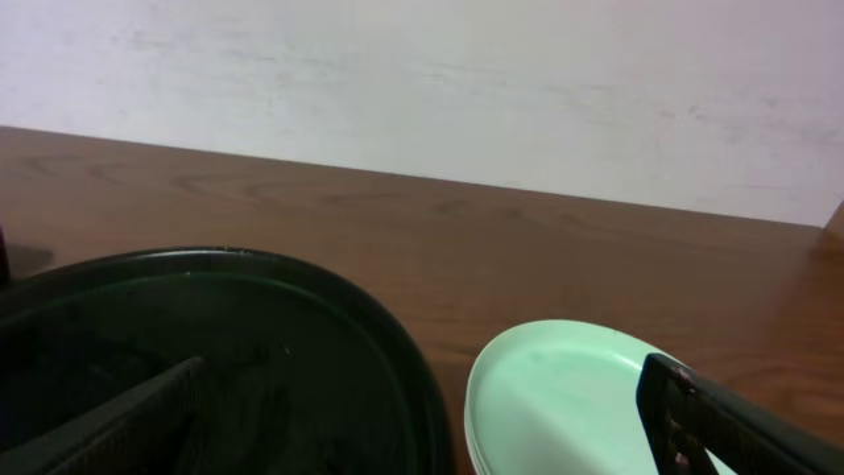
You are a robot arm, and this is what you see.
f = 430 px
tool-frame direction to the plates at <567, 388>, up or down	Down.
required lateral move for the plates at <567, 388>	Right.
